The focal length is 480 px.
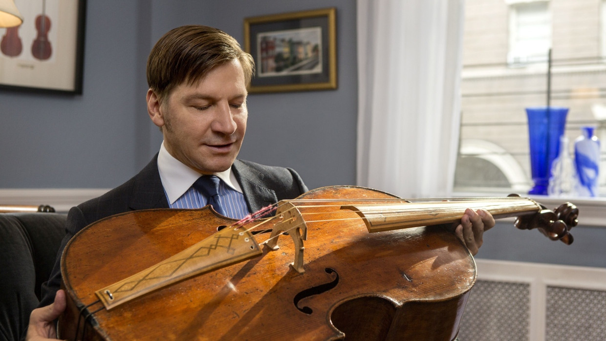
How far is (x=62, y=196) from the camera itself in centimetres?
224

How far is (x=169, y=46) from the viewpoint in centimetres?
103

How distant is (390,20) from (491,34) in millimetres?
526

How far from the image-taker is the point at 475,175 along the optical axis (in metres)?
2.45

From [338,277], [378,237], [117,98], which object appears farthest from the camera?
[117,98]

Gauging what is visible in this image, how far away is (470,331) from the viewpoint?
7.27ft

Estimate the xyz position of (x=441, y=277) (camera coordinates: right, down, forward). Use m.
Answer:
(0.27, 0.21, 0.92)

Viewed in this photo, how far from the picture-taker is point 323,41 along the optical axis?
8.50 feet

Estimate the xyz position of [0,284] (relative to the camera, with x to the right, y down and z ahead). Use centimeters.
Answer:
(-74, 28, 118)

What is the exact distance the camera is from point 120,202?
106 cm

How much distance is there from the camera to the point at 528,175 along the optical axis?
2.37 m

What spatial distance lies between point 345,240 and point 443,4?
1.72 metres

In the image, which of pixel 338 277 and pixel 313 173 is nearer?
pixel 338 277

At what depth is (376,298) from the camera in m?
0.81

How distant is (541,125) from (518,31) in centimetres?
51

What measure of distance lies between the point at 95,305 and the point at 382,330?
1.54ft

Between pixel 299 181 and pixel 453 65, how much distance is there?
4.14 feet

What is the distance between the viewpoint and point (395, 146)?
7.75 ft

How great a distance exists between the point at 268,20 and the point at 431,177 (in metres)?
1.26

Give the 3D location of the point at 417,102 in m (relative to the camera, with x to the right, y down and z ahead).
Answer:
(0.56, -0.33, 2.34)

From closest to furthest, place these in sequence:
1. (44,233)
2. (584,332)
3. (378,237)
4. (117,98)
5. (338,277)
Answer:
(338,277) → (378,237) → (44,233) → (584,332) → (117,98)

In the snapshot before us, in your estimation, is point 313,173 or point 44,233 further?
point 313,173
